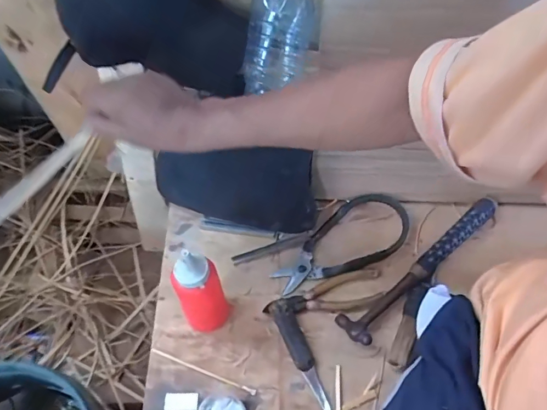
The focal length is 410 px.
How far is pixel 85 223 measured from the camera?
3.320ft

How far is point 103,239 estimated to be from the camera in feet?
3.277

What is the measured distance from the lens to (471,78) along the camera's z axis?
29.0cm

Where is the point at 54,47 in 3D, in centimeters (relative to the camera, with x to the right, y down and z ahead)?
(-39.4, -28.3, 74.1)

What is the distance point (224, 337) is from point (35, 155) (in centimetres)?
75.5

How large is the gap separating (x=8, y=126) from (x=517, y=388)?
121.9cm

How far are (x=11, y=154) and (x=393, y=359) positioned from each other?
3.389ft

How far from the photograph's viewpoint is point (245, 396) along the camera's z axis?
1.671 ft

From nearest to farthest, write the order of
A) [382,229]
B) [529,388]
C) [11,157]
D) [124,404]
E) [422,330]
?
[529,388], [422,330], [382,229], [124,404], [11,157]

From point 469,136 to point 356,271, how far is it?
319mm

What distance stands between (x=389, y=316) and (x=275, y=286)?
159 mm

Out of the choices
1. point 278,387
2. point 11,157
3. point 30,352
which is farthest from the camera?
point 11,157

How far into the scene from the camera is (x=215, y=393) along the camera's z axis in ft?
1.672

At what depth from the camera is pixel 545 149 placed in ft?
0.845

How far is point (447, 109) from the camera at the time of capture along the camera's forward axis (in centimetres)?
30.8

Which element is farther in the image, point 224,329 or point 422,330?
point 224,329

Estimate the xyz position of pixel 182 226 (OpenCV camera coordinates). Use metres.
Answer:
(-0.136, 0.033, 0.623)

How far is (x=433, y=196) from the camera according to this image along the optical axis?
0.646 m

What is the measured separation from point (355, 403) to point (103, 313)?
56.7 centimetres

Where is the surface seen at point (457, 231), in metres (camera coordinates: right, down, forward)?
(0.267, 0.038, 0.605)

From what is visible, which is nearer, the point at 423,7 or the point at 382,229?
the point at 423,7

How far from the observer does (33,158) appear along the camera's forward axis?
3.321ft

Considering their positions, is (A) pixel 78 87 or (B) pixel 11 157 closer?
(A) pixel 78 87
